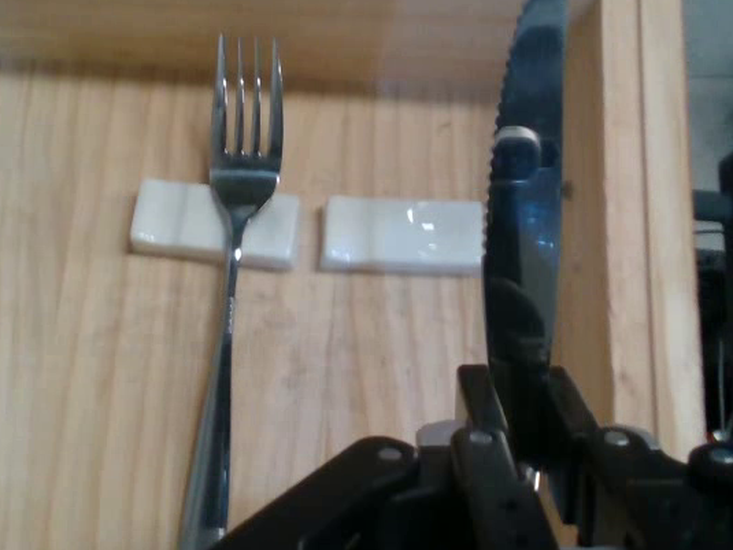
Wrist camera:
From the viewpoint of this photo, the open wooden drawer located at [336, 18] is 36.5 cm away.
The distance between the lens and the spot at [466, 439] is 13.5 cm.
From the lens, the spot at [681, 502] is about 11.3 cm away.
Of the fork located at [244, 189] and the metal knife located at [533, 210], the more distant from the viewpoint is the fork.
The range from the camera to the spot at [454, 50] is 38.7 cm.
